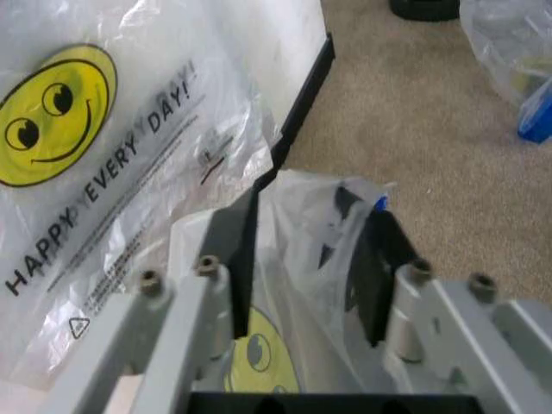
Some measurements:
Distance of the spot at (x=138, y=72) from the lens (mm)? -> about 271 mm
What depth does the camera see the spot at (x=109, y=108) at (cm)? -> about 26.6 cm
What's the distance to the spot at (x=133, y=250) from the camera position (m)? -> about 0.307 m
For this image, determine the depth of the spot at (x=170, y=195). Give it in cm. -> about 32.2 cm
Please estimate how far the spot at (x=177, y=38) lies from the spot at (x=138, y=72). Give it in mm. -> about 45 mm
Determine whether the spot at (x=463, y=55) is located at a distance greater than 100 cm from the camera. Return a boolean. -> false
